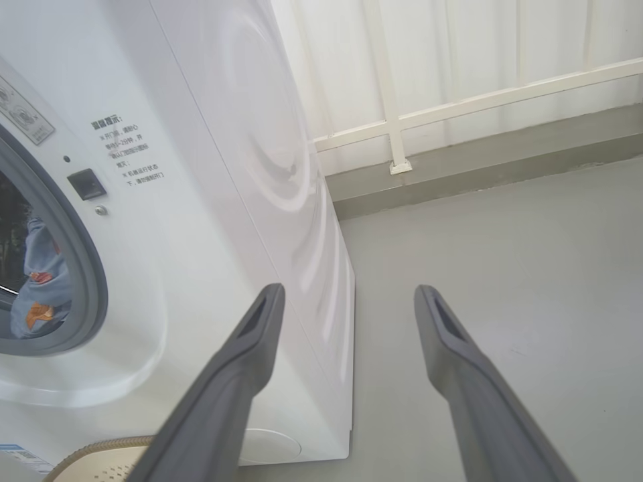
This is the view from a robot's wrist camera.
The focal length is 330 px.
If I'm looking through this camera, how far away is the white washing machine located at (213, 201)? In centimetres, please. Round it. -> 26 centimetres
Tell me how far into the scene the spot at pixel (571, 138) sits, measured from the camera. In centimetres, please. Round it. -> 99 centimetres
Figure out whether the spot at pixel (506, 288) or the spot at pixel (107, 378) is nearer the camera. -> The spot at pixel (107, 378)
I want to know how far the spot at pixel (255, 140) is from the camera. In centimetres, please. Round it. -> 36 centimetres
Say how much deeper the spot at pixel (609, 266) sits than the spot at pixel (597, 380). In centimetres, please. Round it. -> 17 centimetres
depth from camera for the spot at pixel (628, 209)
In centimetres, please. Round it. -> 74 centimetres
